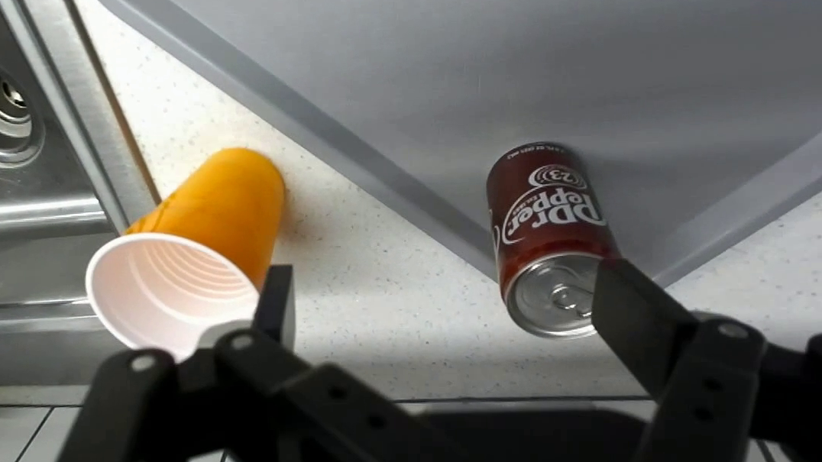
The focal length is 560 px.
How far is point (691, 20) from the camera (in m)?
0.276
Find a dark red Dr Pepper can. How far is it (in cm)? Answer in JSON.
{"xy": [550, 230], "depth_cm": 25.5}
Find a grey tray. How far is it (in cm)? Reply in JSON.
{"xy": [421, 60], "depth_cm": 30.6}
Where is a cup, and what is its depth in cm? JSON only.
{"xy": [176, 276], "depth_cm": 32.6}
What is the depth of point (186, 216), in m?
0.273
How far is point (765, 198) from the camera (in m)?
0.316
